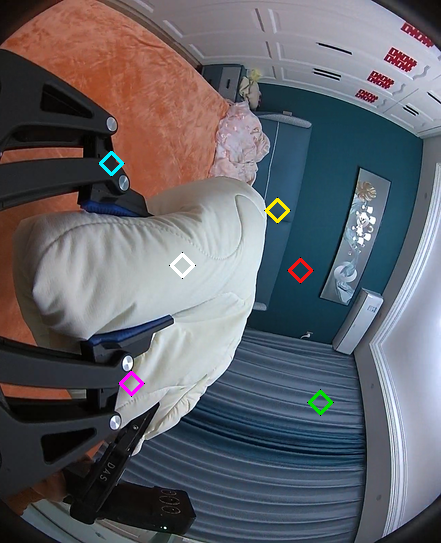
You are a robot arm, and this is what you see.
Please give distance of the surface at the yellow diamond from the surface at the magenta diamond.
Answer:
1.87 m
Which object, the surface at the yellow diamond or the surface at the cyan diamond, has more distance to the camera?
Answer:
the surface at the yellow diamond
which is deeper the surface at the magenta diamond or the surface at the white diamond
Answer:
the surface at the magenta diamond
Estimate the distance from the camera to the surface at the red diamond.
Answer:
2.07 m
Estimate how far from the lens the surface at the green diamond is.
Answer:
1.56 m
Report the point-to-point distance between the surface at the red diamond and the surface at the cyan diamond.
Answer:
2.19 m
